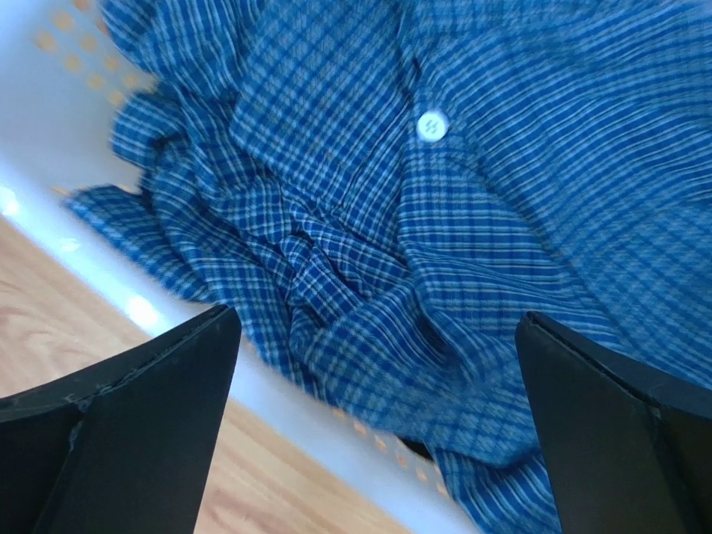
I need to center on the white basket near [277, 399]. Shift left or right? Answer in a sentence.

The answer is left.

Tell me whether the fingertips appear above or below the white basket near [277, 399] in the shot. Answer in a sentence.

The fingertips appear above the white basket near [277, 399] in the shot.

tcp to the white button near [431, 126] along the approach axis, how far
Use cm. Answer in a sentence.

That'd be 12.5cm.

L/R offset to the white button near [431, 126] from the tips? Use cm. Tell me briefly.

About 2.6cm to the right.

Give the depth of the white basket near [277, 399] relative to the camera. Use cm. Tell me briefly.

Looks like 17.1cm.

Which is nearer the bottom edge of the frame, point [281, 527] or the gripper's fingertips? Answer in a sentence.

Point [281, 527] is nearer the bottom of the frame than the gripper's fingertips.

